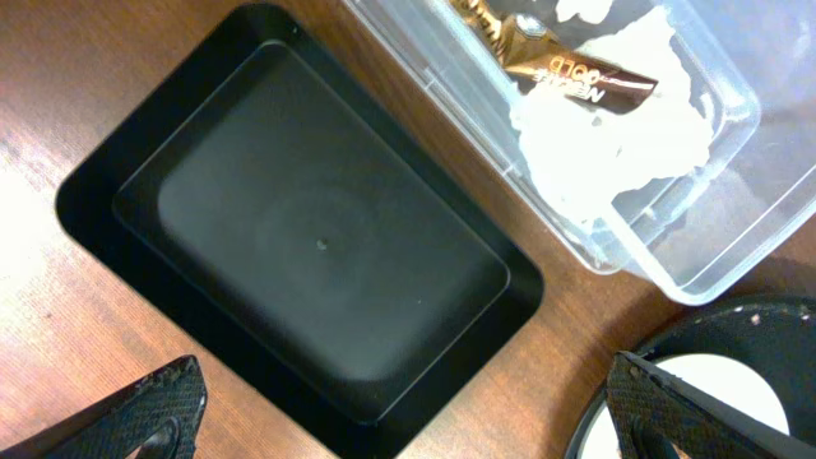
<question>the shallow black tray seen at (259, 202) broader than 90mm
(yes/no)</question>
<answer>yes</answer>
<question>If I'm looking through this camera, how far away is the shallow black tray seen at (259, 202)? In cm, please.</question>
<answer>29.1cm</answer>
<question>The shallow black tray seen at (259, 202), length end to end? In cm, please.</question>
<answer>27.5cm</answer>
